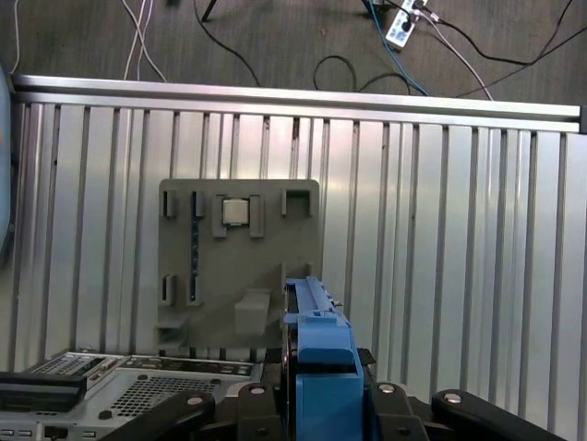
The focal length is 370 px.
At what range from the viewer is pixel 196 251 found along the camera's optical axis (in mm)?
467

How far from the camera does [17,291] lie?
0.481m

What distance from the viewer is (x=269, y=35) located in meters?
1.350

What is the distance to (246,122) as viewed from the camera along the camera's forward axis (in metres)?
0.487

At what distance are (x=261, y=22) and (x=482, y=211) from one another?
118.3cm

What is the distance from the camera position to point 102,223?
48.1 cm

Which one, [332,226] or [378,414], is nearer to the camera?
[378,414]

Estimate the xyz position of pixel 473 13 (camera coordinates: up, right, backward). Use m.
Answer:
(0.772, 0.674, -1.365)

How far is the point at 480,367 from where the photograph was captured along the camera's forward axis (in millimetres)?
480

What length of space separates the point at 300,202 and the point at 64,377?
31.5 centimetres

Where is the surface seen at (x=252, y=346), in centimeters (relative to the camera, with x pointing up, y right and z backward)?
(-16.2, -5.3, -47.1)

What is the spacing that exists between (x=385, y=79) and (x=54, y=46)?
1231 millimetres

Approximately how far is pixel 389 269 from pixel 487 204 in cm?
15.9

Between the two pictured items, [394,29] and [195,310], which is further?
[394,29]

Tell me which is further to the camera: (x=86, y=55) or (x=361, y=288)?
(x=86, y=55)

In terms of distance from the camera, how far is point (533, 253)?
1.593 ft

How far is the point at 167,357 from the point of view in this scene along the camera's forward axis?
0.467 meters

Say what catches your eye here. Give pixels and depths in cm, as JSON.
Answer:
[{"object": "small square chip", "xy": [237, 211], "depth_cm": 46.6}, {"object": "power strip", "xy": [401, 21], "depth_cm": 133.2}, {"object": "grey fixture plate", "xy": [239, 258], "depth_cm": 47.2}, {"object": "table", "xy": [440, 230], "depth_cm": 48.6}]
